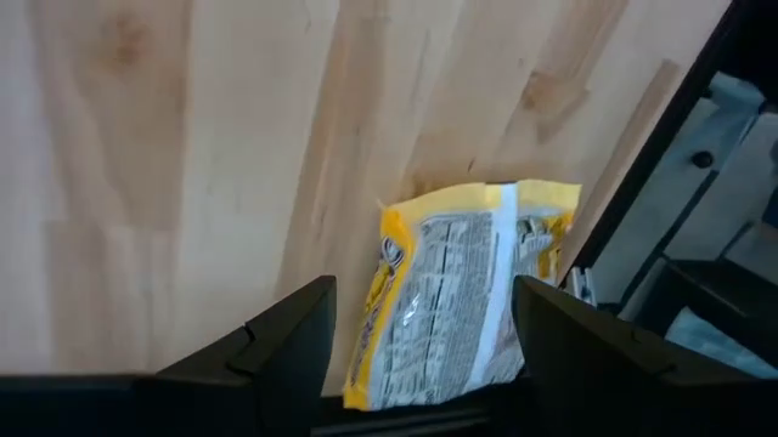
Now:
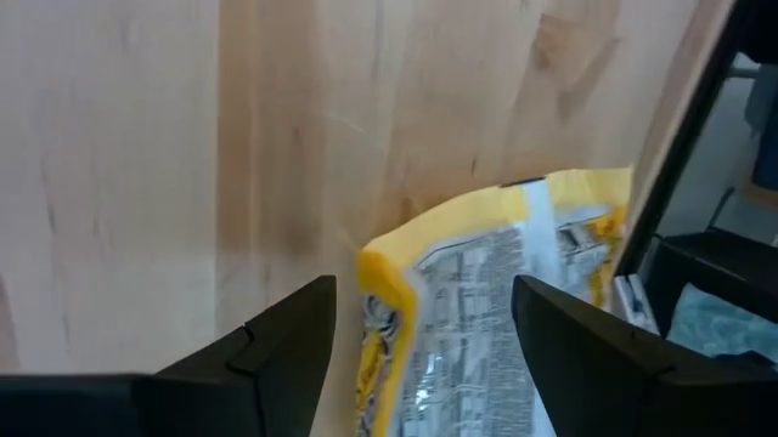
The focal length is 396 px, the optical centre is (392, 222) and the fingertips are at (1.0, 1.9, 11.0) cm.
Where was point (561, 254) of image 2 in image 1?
[517, 235]
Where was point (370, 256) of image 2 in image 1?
[391, 213]
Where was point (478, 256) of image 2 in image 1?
[461, 227]
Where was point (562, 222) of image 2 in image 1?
[523, 214]
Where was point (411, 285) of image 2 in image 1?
[413, 236]
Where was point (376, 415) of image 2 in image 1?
[377, 317]
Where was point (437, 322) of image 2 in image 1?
[426, 265]
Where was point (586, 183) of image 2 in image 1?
[547, 191]
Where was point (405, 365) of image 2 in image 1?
[401, 288]
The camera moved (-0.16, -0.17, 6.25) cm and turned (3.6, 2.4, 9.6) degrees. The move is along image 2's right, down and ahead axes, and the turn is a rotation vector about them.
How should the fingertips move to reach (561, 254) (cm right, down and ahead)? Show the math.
Same point in image 1: (517, 235)
Lens distortion: small
Without the rotation = (517, 235) rotated by (-3.6, -2.4, -9.6) degrees = (502, 240)
Disparity in x = 502 - 561 = -59 px
Pixels from centre = 502 - 392 = 110 px
Depth = (focal length × move right - pixels from centre × move ahead) / disparity = (396 × (-0.16) - 110 × 6.25) / (-59) = (-63.36 - 687.5) / (-59) = -750.86 / (-59) = 12.7 cm
Right of the camera = (x - centre x) × depth / focal length = (561 - 392) × 12.7 / 396 = 5.4 cm
Down from the camera = (y - centre y) × depth / focal length = (254 - 222) × 12.7 / 396 = 1.0 cm
From the fingertips = (right, down, depth) - fingertips = (5.4, 1.0, 12.7) - (1.0, 1.9, 11.0) = (4.4, -0.9, 1.7) cm
Would closing now pinch that exact spot? no
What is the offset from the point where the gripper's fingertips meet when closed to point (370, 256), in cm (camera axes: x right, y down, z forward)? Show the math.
Same point in image 1: (391, 213)
Lens distortion: small
Without the rotation = (391, 213) rotated by (-3.6, -2.4, -9.6) degrees = (375, 239)
Disparity in y = 239 - 256 = -17 px
Pixels from centre = 239 - 222 = 17 px
Depth = (focal length × move down - pixels from centre × move ahead) / disparity = (396 × (-0.17) - 17 × 6.25) / (-17) = (-67.32 - 106.25) / (-17) = -173.57 / (-17) = 10.2 cm
Right of the camera = (x - centre x) × depth / focal length = (370 - 392) × 10.2 / 396 = -0.6 cm
Down from the camera = (y - centre y) × depth / focal length = (256 - 222) × 10.2 / 396 = 0.9 cm
From the fingertips = (right, down, depth) - fingertips = (-0.6, 0.9, 10.2) - (1.0, 1.9, 11.0) = (-1.6, -1.0, -0.8) cm
Would closing now pinch that exact spot? maybe
